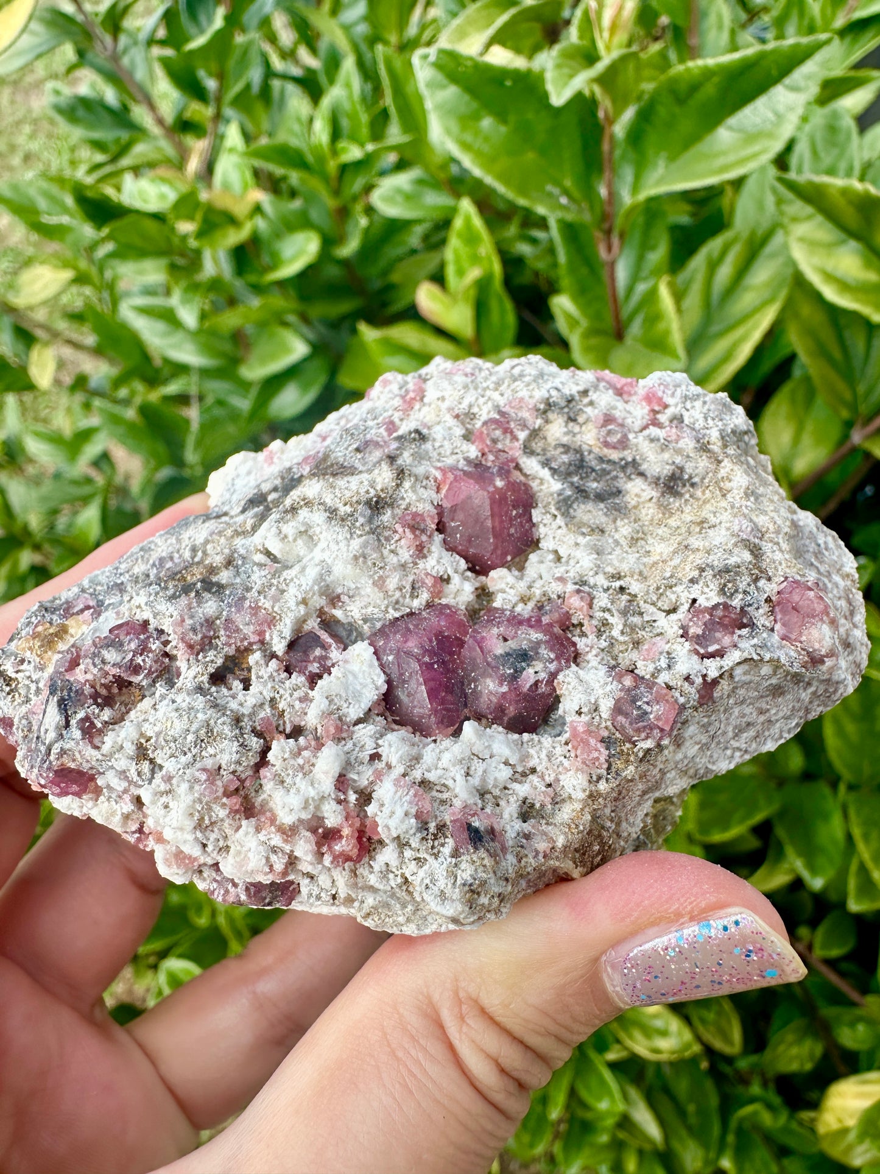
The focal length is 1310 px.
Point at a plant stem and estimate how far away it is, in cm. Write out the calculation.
Location: (608, 231)
Edge pixels: (603, 105), (615, 337)
Apparent size = √((615 - 603)² + (337 - 105)²) = 232 px
True size ≈ 5.8 cm
Distance from the camera = focal length × true size / apparent size = 1310 × 5.8 / 232 = 32.8 cm
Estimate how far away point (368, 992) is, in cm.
25.6
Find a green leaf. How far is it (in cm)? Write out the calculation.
Location: (717, 119)
Edge pixels: (619, 180), (827, 44)
Apparent size = √((827 - 619)² + (180 - 44)²) = 249 px
True size ≈ 5.7 cm
Distance from the camera = focal length × true size / apparent size = 1310 × 5.7 / 249 = 30.0 cm
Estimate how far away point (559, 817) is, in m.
0.239
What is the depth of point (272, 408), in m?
0.406
